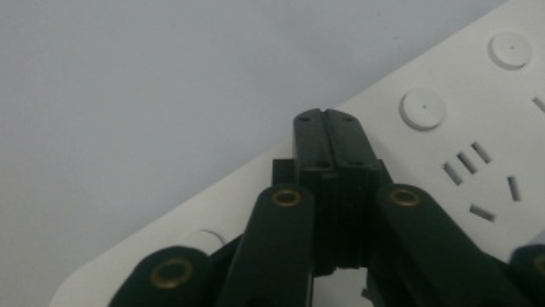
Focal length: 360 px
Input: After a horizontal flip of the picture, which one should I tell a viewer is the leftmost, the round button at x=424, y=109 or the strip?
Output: the strip
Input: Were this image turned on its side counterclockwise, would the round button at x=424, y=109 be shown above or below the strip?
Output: below
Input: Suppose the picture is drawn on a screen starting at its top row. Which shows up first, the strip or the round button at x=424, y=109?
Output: the round button
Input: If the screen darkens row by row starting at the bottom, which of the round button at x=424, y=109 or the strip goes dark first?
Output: the strip
